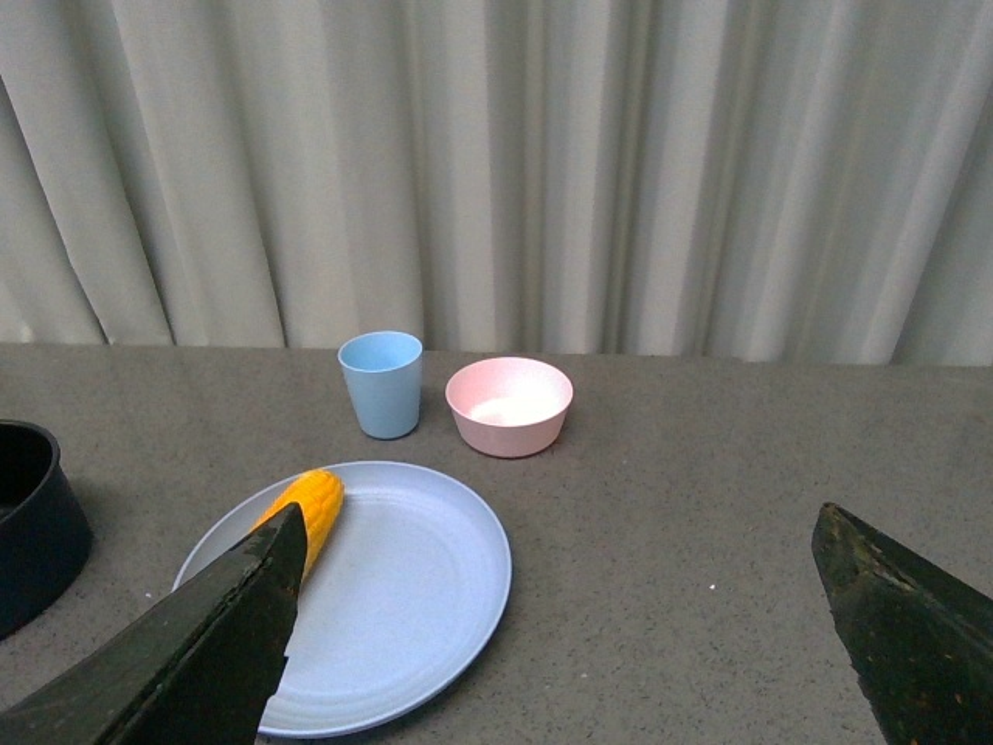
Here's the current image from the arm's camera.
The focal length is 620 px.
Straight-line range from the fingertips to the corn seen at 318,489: 40cm.
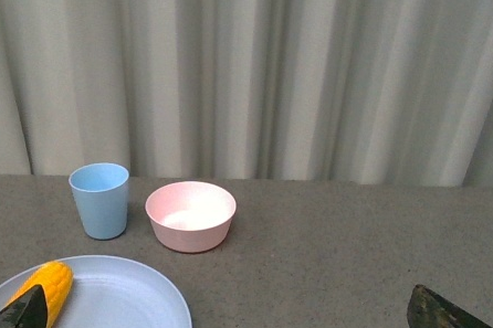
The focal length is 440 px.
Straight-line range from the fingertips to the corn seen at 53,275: 40cm.
